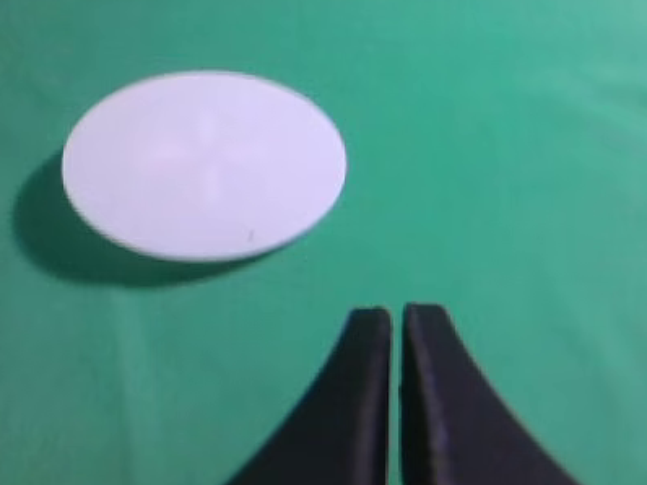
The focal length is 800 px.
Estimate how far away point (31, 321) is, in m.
0.291
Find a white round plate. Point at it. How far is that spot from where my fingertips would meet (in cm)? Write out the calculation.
Where the fingertips would meet: at (400, 367), depth: about 12.0 cm
White round plate: at (210, 166), depth: about 34.8 cm
Forward = object depth - fingertip depth = 34.8 - 12.0 = 22.8 cm
Right of the fingertips: about -7.8 cm
Down from the fingertips: about -2.7 cm
Total distance = sqrt(forward^2 + right^2 + down^2) = sqrt(22.8^2 + (-7.8)^2 + (-2.7)^2) = 24.2 cm
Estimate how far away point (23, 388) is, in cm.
26.9
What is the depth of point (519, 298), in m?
0.296
